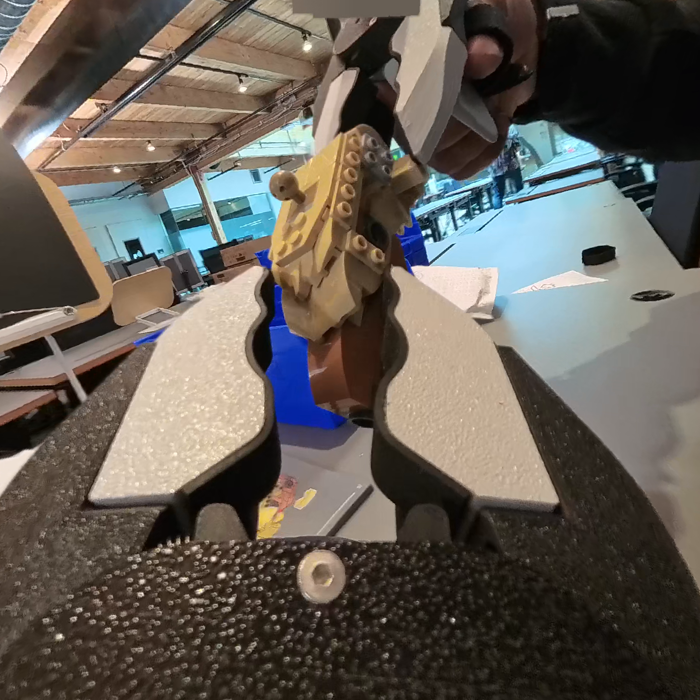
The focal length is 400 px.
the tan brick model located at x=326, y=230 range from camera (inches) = 4.7
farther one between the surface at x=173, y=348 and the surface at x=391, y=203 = surface at x=391, y=203
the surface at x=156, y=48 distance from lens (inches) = 145.1
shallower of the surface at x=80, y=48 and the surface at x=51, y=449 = surface at x=51, y=449
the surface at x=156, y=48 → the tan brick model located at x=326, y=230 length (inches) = 202.7
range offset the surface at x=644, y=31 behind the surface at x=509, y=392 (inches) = 6.0
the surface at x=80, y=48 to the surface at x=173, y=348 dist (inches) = 150.7
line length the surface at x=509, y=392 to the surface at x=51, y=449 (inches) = 3.3
